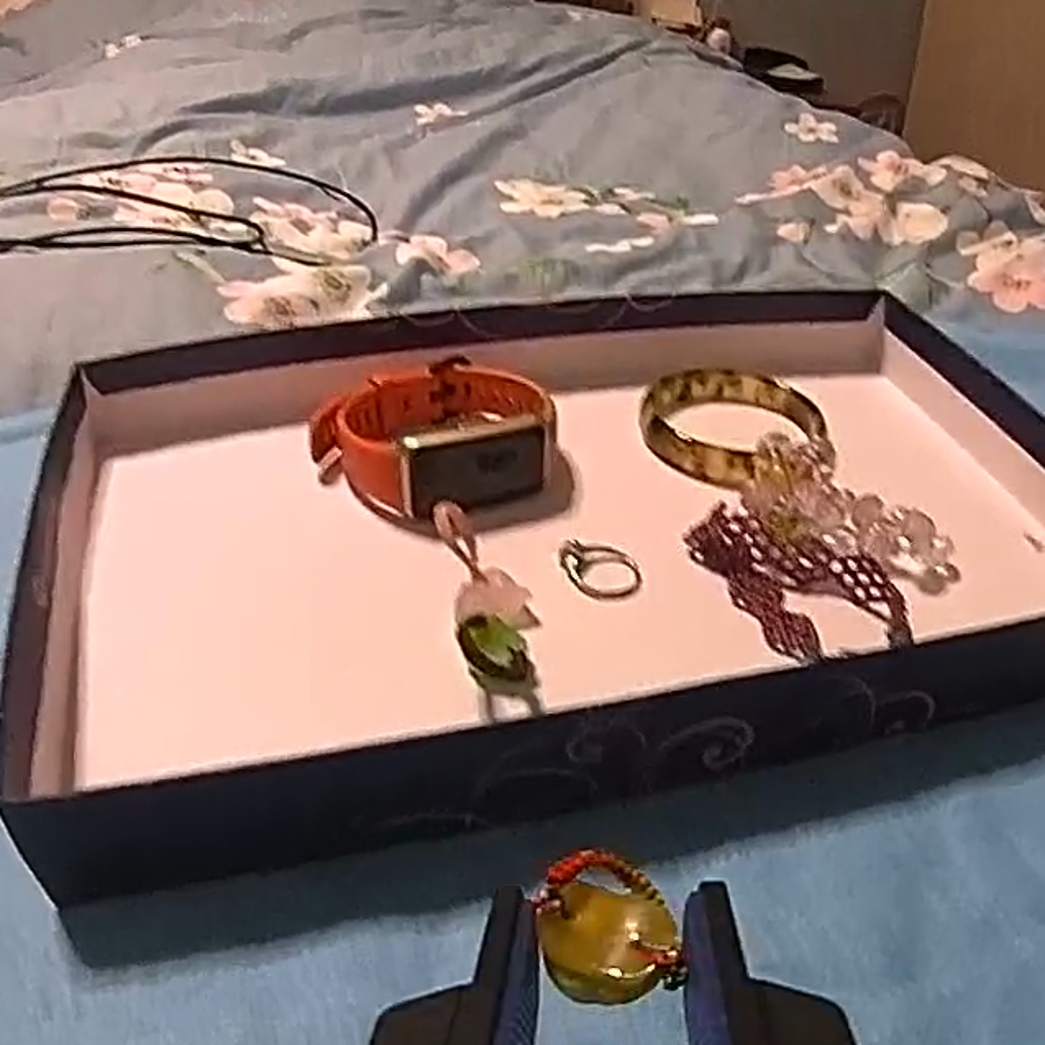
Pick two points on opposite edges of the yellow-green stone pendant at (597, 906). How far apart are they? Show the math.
True size ≈ 2.0 cm
Edges: (579, 850), (630, 1003)
Size in pixels = √((630 − 579)² + (1003 − 850)²) = 161 px
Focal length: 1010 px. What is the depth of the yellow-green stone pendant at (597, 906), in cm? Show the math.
Distance from the camera = focal length × true size ÷ size in pixels = 1010 × 2.0 ÷ 161 = 12.5 cm
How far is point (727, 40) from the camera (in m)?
2.058
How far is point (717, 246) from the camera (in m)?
0.745
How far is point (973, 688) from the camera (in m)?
0.230
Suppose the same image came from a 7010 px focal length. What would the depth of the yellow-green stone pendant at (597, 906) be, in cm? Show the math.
Distance from the camera = focal length × true size ÷ size in pixels = 7010 × 2.0 ÷ 161 = 87.1 cm
